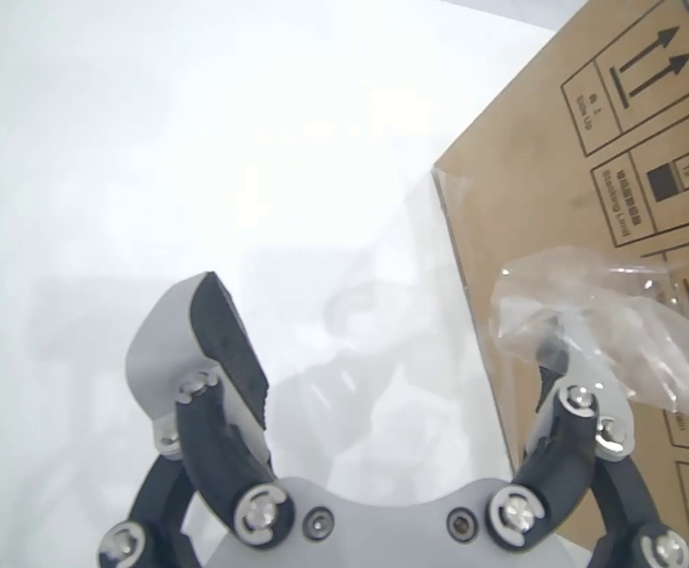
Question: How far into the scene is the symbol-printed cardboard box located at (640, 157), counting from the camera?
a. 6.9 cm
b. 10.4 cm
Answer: b. 10.4 cm

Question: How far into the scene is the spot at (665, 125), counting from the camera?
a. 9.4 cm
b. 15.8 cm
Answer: a. 9.4 cm

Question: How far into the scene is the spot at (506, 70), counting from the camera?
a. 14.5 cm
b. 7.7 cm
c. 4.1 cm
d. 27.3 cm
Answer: d. 27.3 cm

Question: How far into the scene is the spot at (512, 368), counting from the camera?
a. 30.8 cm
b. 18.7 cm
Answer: b. 18.7 cm

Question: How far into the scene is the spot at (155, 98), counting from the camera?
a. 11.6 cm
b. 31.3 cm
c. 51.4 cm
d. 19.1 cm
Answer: d. 19.1 cm

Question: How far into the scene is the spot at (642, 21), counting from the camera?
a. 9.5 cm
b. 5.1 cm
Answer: a. 9.5 cm

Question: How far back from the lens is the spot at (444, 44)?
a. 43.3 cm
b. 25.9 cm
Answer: b. 25.9 cm

